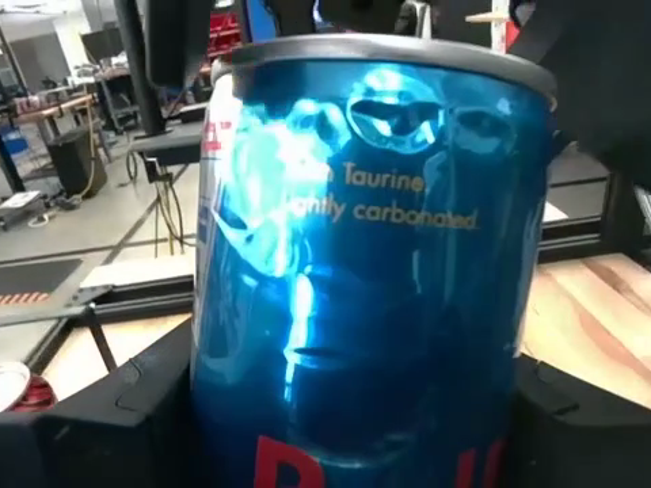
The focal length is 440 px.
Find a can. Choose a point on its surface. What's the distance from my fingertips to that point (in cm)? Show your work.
Where the fingertips would meet: pixel (319, 324), depth ~ 11.0 cm
Can: pixel (379, 149), depth ~ 5.0 cm
Forward = object depth - fingertip depth = 5.0 - 11.0 = -6.0 cm
Right of the fingertips ~ 0.1 cm
Down from the fingertips ~ -3.0 cm
Straight-line distance = sqrt(forward**2 + right**2 + down**2) = sqrt((-6.0)**2 + 0.1**2 + (-3.0)**2) = 6.7 cm
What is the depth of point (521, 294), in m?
0.062
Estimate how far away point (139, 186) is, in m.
4.067
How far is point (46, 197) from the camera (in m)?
3.938
